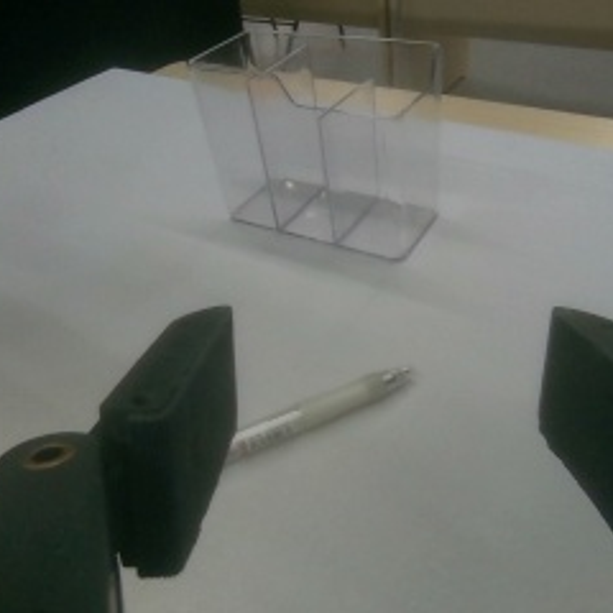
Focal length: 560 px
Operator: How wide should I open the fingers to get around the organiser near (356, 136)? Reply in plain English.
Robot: The organiser near (356, 136) has a width of 5.3 inches.
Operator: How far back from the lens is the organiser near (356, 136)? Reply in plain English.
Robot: Along the camera's viewing axis, the organiser near (356, 136) is 10.8 inches out.
